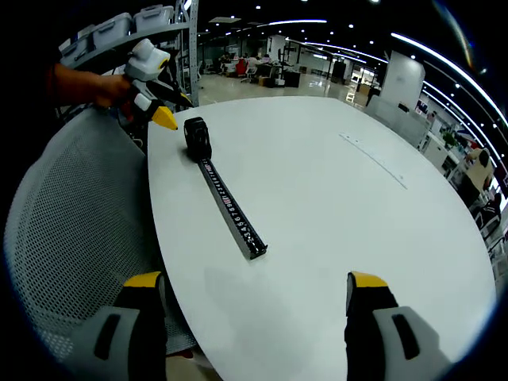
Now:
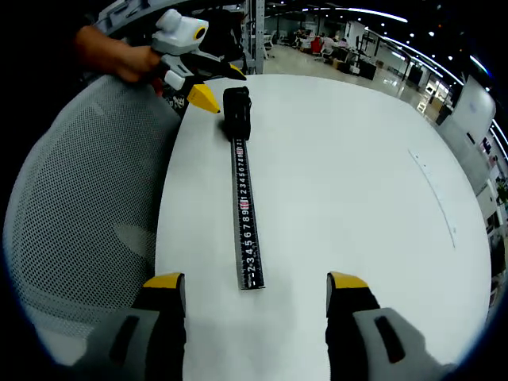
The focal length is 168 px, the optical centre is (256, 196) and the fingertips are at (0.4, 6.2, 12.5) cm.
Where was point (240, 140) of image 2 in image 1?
[205, 159]
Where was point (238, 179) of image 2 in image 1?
[215, 185]
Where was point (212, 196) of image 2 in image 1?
[198, 203]
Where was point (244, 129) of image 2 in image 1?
[207, 151]
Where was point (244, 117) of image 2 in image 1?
[205, 141]
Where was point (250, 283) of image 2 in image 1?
[254, 250]
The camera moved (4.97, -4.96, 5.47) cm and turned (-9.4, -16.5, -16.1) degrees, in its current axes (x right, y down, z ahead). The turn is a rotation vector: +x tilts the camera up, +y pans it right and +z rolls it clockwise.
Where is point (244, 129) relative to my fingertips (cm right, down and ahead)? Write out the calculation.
In image 1: (207, 151)
Lens distortion: too large to triangulate
Depth: about 26.9 cm
Right of the camera: about -2.0 cm
Down from the camera: about -11.3 cm
From the fingertips = (right, down, depth) - fingertips = (-2.0, -11.3, 26.9) - (0.4, 6.2, 12.5) = (-2.4, -17.5, 14.4) cm
Between the fingers? no
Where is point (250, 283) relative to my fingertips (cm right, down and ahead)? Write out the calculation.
In image 1: (254, 250)
Lens distortion: too large to triangulate
Depth: about 15.8 cm
Right of the camera: about -0.6 cm
Down from the camera: about 9.1 cm
From the fingertips = (right, down, depth) - fingertips = (-0.6, 9.1, 15.8) - (0.4, 6.2, 12.5) = (-1.0, 2.9, 3.3) cm
Between the fingers? no
